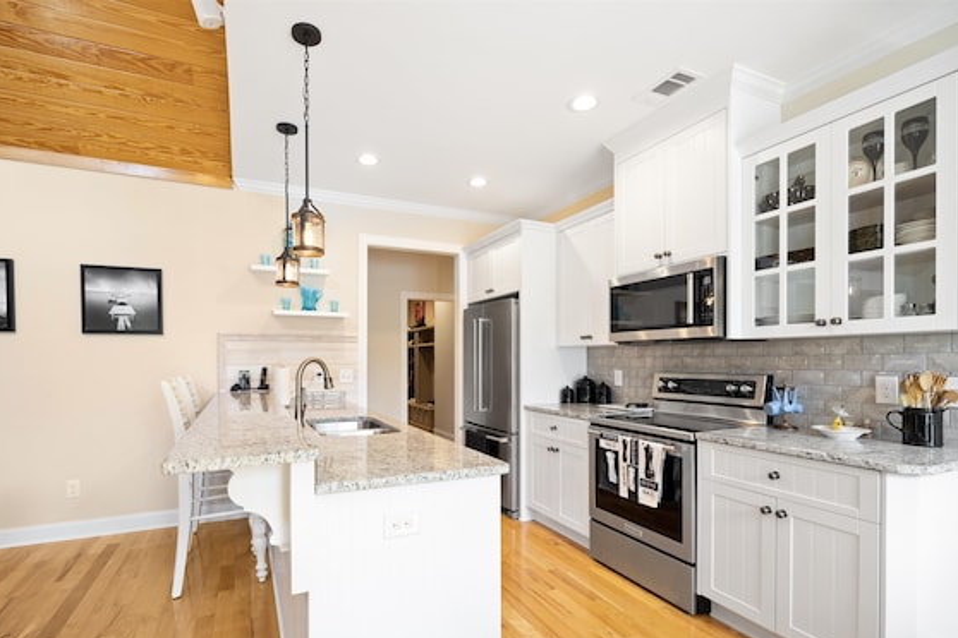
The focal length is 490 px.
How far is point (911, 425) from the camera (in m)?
1.861
